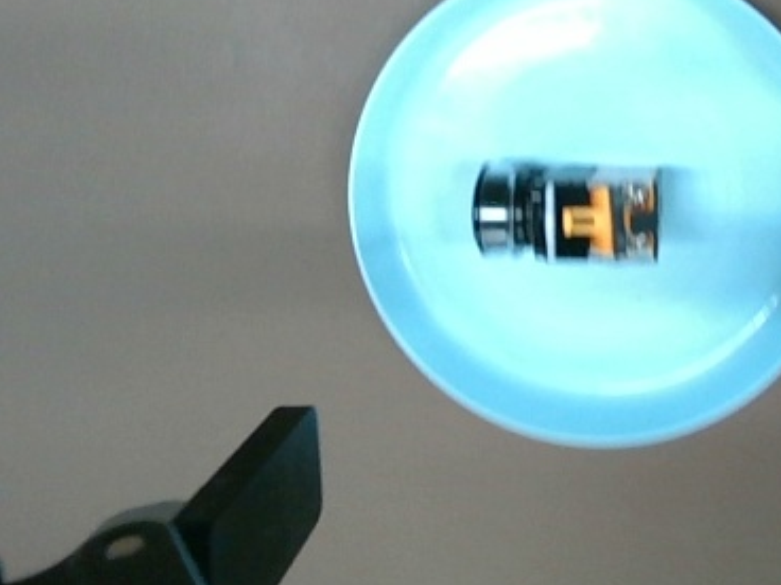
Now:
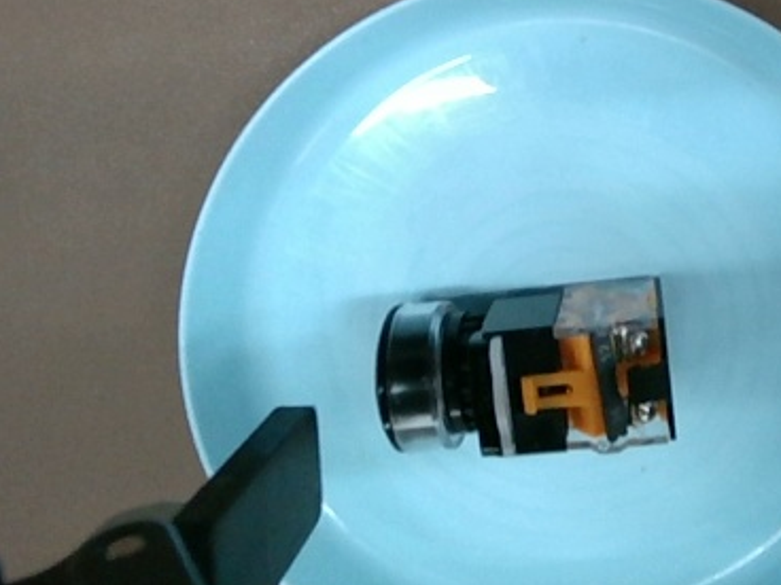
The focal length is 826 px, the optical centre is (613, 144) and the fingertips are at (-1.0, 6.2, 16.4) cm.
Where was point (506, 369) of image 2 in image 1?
[554, 203]
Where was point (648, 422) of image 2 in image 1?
[640, 247]
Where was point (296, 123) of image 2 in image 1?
[435, 41]
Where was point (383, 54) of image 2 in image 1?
out of view
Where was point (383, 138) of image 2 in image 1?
[490, 58]
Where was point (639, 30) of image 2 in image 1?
[670, 2]
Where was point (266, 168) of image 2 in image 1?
[412, 67]
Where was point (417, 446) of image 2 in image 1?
[494, 247]
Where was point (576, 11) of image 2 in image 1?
out of view
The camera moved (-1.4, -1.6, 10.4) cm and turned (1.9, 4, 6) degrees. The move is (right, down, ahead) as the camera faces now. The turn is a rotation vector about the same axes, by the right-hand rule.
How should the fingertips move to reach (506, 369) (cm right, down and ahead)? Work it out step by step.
Match in image 1: (554, 203)
Lens distortion: small
Without the rotation = (554, 203) rotated by (-1.9, -4, -6) degrees = (504, 240)
Shift in y = 240 - 369 = -129 px
Pixels from centre = 240 - 144 = 96 px
Depth = (focal length × move down - pixels from centre × move ahead) / shift = (826 × (-1.6) - 96 × 10.4) / (-129) = (-1321.6 - 998.4) / (-129) = -2320 / (-129) = 18.0 cm
Right of the camera = (x - centre x) × depth / focal length = (506 - 613) × 18.0 / 826 = -2.3 cm
Down from the camera = (y - centre y) × depth / focal length = (369 - 144) × 18.0 / 826 = 4.9 cm
From the fingertips = (right, down, depth) - fingertips = (-2.3, 4.9, 18.0) - (-1.0, 6.2, 16.4) = (-1.3, -1.3, 1.6) cm
Between the fingers? no
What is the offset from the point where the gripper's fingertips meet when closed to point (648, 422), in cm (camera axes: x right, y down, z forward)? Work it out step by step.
Match in image 1: (640, 247)
Lens distortion: small
Without the rotation = (640, 247) rotated by (-1.9, -4, -6) degrees = (595, 274)
Shift in y = 274 - 422 = -148 px
Pixels from centre = 274 - 144 = 130 px
Depth = (focal length × move down - pixels from centre × move ahead) / shift = (826 × (-1.6) - 130 × 10.4) / (-148) = (-1321.6 - 1352) / (-148) = -2673.6 / (-148) = 18.1 cm
Right of the camera = (x - centre x) × depth / focal length = (648 - 613) × 18.1 / 826 = 0.8 cm
Down from the camera = (y - centre y) × depth / focal length = (422 - 144) × 18.1 / 826 = 6.1 cm
From the fingertips = (right, down, depth) - fingertips = (0.8, 6.1, 18.1) - (-1.0, 6.2, 16.4) = (1.8, -0.1, 1.7) cm
Between the fingers? no
